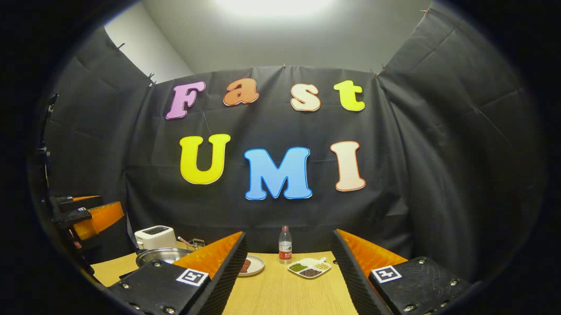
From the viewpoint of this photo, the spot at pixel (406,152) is 0.72 m away.
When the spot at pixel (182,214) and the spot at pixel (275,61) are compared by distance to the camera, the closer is the spot at pixel (182,214).
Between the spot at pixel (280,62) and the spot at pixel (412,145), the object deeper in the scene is the spot at pixel (280,62).
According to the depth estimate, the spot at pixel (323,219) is 0.79 m from the camera.
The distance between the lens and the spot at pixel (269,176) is 0.87 m.
